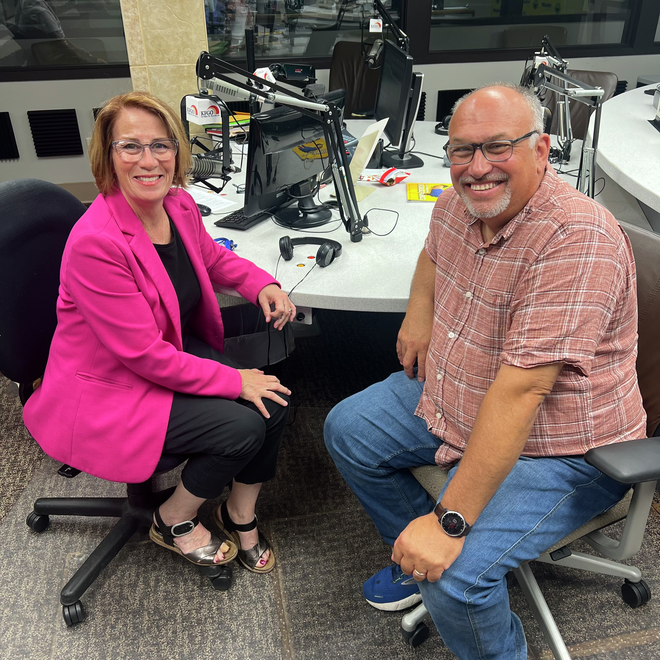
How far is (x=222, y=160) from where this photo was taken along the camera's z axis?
1.88 m

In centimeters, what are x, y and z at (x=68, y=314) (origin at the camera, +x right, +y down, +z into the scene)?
(-60, -3, 133)

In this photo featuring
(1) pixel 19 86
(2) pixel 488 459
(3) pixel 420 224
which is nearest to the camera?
(2) pixel 488 459

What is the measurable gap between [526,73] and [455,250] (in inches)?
46.2

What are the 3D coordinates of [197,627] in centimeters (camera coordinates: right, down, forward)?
(-34, 76, 149)

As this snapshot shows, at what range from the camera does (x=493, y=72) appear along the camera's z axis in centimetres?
457

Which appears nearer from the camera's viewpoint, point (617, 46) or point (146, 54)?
point (146, 54)

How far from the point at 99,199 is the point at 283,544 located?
1.08 metres

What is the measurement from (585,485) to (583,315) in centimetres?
37

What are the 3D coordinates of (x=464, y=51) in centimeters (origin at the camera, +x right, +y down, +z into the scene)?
(104, -214, 447)

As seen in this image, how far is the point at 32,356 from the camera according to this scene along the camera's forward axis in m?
1.44

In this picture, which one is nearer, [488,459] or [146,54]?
[488,459]

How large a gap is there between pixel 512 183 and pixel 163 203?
2.89ft

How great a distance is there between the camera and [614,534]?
173cm

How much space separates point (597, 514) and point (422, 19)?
4.05 meters

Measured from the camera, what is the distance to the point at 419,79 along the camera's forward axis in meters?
2.45

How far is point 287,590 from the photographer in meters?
1.58

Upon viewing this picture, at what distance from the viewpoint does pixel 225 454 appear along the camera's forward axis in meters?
1.39

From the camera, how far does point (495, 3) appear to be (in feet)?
15.4

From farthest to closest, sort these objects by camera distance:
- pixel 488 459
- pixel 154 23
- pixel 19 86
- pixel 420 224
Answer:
1. pixel 19 86
2. pixel 154 23
3. pixel 420 224
4. pixel 488 459

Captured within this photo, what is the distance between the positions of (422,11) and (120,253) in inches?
151

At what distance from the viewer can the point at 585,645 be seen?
1.44 m

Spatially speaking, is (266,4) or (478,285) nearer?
(478,285)
